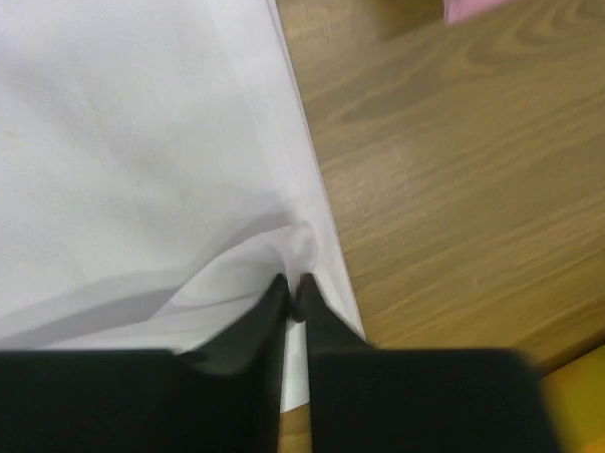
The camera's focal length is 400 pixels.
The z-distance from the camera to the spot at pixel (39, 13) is 125 mm.
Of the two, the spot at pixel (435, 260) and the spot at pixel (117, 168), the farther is the spot at pixel (435, 260).
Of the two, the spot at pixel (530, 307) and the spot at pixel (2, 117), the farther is the spot at pixel (530, 307).
